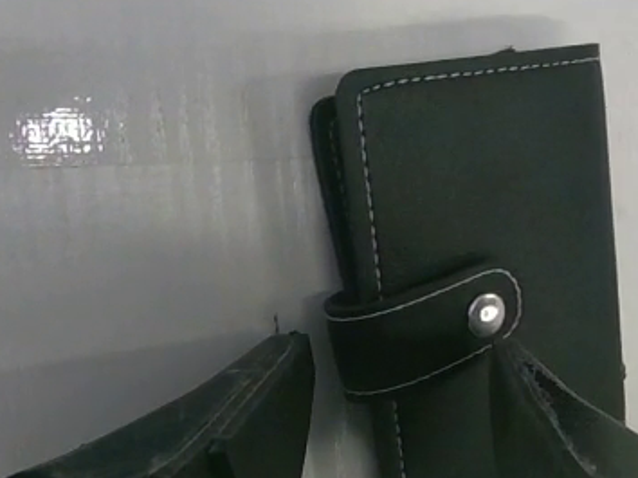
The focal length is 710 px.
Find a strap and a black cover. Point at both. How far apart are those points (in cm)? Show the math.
Strap: pixel (399, 341), depth: about 14.3 cm
Black cover: pixel (458, 166), depth: about 14.7 cm
Offset across the image: about 3.8 cm
Depth offset = 14.7 - 14.3 = 0.4 cm
Total distance = sqrt(offset across the image^2 + depth offset^2) = sqrt(3.8^2 + 0.4^2) = 3.8 cm
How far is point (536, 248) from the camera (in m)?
0.162
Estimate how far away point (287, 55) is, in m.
0.143
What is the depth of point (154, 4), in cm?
12.8
